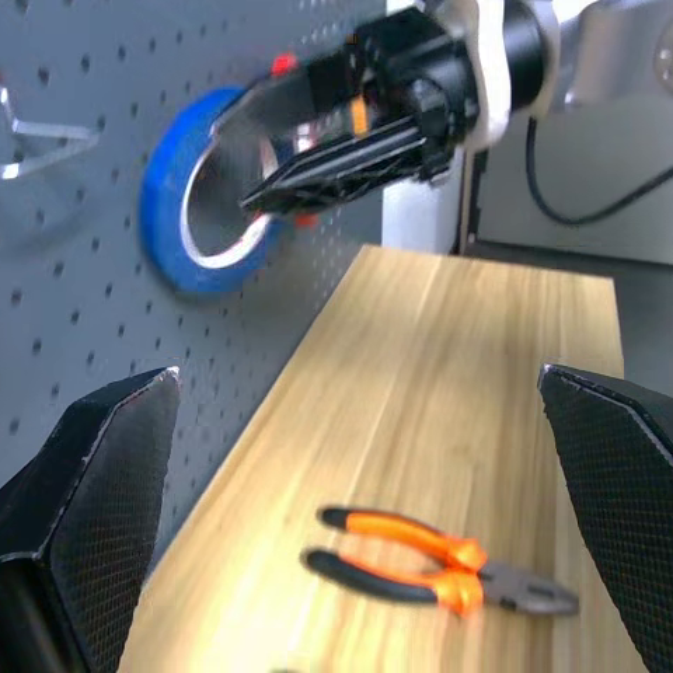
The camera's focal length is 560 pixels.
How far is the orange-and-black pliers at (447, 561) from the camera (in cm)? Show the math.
Actual span ≈ 4.1 cm
Edges: (434, 603), (455, 538)
Span in pixels = sqrt((455 - 434)^2 + (603 - 538)^2) = 68 px
Distance = focal length * actual span / span in pixels = 560 * 4.1 / 68 = 33.8 cm
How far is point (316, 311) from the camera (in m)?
0.583
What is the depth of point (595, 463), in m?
0.085
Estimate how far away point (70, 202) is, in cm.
24.3
